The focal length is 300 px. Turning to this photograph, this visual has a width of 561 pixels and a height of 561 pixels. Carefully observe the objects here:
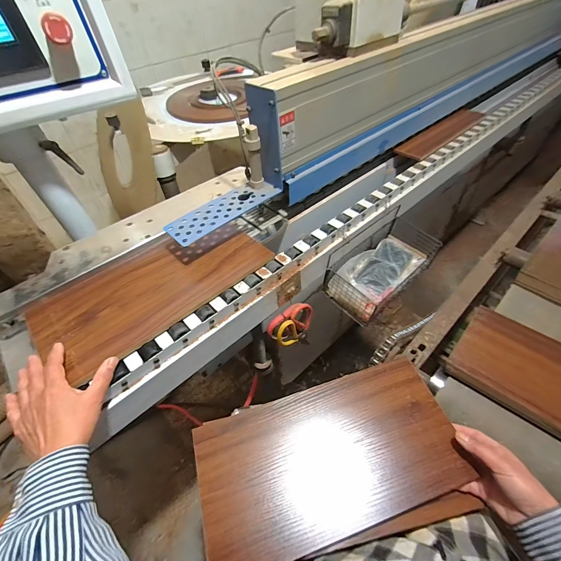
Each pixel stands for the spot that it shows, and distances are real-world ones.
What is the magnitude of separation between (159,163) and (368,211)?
0.722 m

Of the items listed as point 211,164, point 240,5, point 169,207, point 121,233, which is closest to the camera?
point 121,233

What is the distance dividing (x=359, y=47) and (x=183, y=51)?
182.7 centimetres

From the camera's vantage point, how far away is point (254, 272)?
0.541 meters

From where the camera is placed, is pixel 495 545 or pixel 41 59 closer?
pixel 495 545

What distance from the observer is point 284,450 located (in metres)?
0.464

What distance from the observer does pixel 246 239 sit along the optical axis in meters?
0.585

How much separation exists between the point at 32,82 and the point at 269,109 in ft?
1.213

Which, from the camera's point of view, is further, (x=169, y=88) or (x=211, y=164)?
(x=211, y=164)

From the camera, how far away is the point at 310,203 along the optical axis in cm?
68.8

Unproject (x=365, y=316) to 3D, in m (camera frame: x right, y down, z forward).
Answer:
(0.183, 0.077, 0.648)

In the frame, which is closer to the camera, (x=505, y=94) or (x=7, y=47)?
(x=7, y=47)

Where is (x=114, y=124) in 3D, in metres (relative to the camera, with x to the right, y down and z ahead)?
(-0.582, -0.548, 1.055)

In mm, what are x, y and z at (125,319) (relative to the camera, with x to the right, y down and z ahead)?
(-249, 63, 484)

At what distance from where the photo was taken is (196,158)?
2.113 meters

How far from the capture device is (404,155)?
2.666 ft

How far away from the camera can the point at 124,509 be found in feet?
3.647

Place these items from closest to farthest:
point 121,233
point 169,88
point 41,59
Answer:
1. point 41,59
2. point 121,233
3. point 169,88

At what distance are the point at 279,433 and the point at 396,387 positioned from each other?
208 millimetres

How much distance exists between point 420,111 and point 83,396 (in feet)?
3.130

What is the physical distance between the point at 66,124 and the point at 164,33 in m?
0.828

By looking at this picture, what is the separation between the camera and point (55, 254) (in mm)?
582

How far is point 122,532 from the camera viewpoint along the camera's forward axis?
42.36 inches
